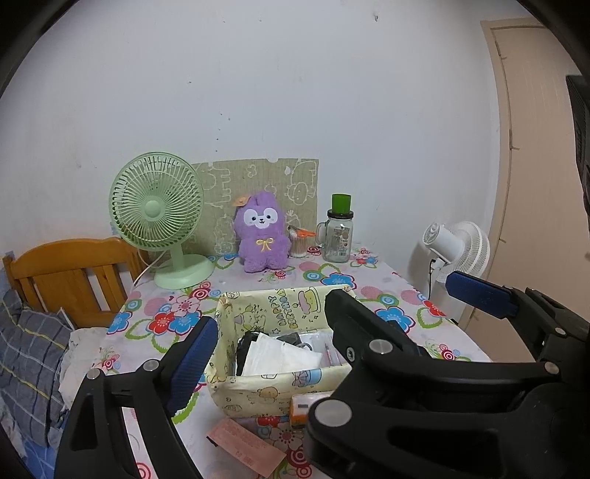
- The yellow fabric storage box near (x=254, y=387) is how far from the camera? I need it in meters. Answer in a sentence.
- The yellow fabric storage box near (x=254, y=387) sits about 0.184 metres away.
- How far into the scene is the purple plush toy near (x=262, y=232), counting from the camera? I need it in meters. Tell me briefly.
- Around 0.569 metres.
- At what distance from the camera does pixel (x=473, y=139) appear? I need it in meters. Tell me briefly.
- Close to 0.731 metres.
- closer one? the cotton-swab cup near (x=299, y=243) / the green desk fan near (x=162, y=217)
Answer in a sentence.
- It looks like the green desk fan is nearer.
- Determine the additional camera distance of pixel (x=394, y=248) over pixel (x=322, y=224). I need it in meters. Tell me briefly.
- Roughly 0.198 metres farther from the camera.
- Can you tell how far pixel (x=392, y=192) is from the camera? I need it in meters. Answer in a sentence.
- The depth is 0.746 metres.
- I'd like to know which is nearer the camera: pixel (x=132, y=361) or pixel (x=174, y=334). Answer in a sentence.
- Pretty sure it's pixel (x=132, y=361).
- the depth at pixel (x=111, y=300)? I need it in meters. Tell me briefly.
- 0.599 metres.
